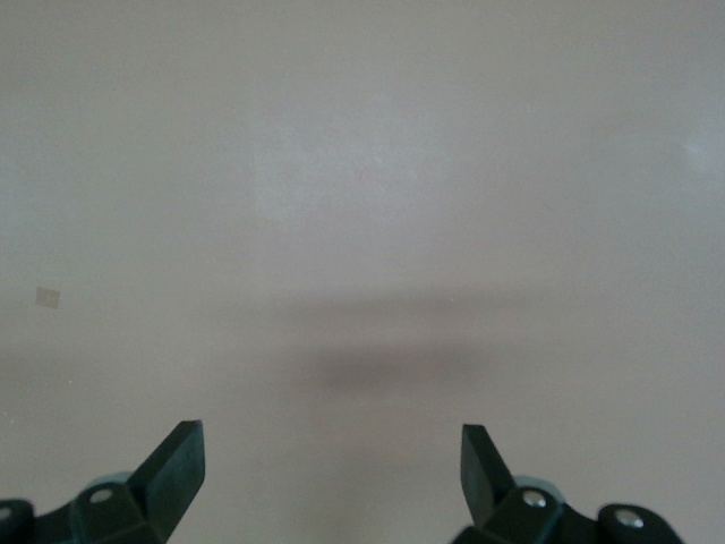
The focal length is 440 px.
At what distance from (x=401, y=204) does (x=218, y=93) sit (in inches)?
10.47

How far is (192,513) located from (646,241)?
70.9cm

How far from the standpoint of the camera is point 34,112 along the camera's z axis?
1.781ft

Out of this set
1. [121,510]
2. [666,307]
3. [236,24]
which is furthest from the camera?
[666,307]

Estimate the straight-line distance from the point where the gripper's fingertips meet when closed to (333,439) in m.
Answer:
0.456

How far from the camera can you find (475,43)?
0.532 meters

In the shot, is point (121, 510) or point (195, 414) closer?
point (121, 510)

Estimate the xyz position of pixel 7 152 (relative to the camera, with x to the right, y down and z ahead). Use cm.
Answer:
(-45.2, -15.3, 54.9)

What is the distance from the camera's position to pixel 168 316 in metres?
0.571

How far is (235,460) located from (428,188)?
44.5 cm

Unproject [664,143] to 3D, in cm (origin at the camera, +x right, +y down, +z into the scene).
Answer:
(37.5, -16.4, 54.5)

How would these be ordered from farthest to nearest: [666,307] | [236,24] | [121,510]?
[666,307] → [236,24] → [121,510]

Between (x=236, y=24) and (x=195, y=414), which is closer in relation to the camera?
(x=236, y=24)

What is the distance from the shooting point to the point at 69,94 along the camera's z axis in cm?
54.0

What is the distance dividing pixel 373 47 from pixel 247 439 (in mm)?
531

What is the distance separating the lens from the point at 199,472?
0.148 m

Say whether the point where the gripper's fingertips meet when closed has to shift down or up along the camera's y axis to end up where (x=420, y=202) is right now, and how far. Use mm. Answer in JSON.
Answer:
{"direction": "up", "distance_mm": 150}

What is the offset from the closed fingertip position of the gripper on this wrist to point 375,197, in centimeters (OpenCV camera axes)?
(2.4, -15.5, 39.0)

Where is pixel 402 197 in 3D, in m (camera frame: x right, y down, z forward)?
(0.047, -0.096, 0.553)

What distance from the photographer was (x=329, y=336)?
0.573 metres

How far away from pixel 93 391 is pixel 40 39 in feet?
1.474

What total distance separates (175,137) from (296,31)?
19.9 cm

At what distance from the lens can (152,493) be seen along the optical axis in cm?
11.4

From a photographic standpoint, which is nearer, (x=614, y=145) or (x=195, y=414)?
(x=614, y=145)

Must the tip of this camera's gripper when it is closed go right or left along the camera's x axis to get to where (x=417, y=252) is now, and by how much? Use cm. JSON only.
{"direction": "right", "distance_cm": 7.7}

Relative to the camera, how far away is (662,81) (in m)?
0.537

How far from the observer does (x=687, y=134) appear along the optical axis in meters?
0.544
